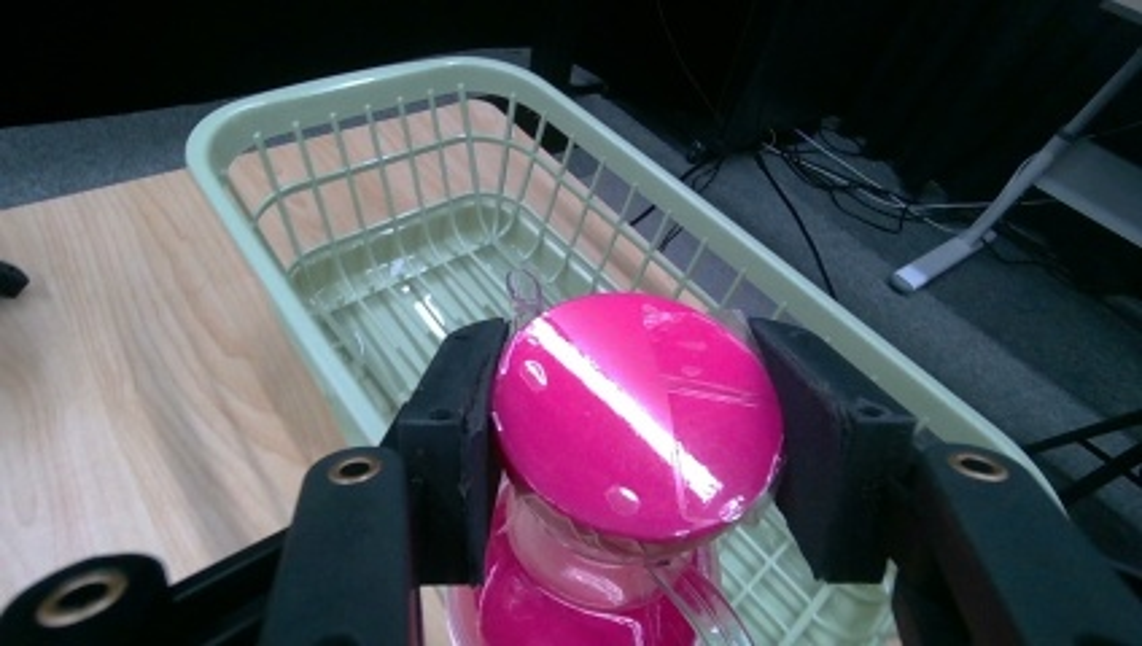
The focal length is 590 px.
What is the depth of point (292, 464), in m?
0.356
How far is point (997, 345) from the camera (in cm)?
147.4
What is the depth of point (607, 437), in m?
0.081
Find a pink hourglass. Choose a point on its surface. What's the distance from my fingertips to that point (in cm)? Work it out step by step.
Where the fingertips would meet: at (615, 367), depth ≈ 11.2 cm
Pink hourglass: at (636, 413), depth ≈ 8.4 cm
Ahead = object depth - fingertip depth = 8.4 - 11.2 = -2.8 cm
Right of the fingertips ≈ 0.1 cm
Down from the fingertips ≈ 0.4 cm
Total distance = √(ahead² + right² + down²) = √((-2.8)² + 0.1² + 0.4²) = 2.8 cm
